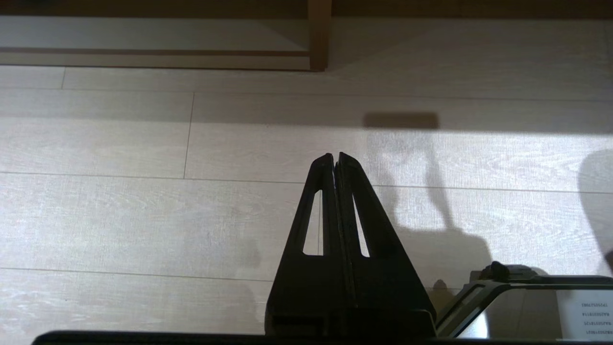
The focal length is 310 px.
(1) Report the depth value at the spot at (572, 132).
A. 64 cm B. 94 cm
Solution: A
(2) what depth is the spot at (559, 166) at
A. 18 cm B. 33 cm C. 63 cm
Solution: C
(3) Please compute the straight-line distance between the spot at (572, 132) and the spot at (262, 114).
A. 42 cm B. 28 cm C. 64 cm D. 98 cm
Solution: C
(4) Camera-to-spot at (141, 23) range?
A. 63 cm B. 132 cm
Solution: A
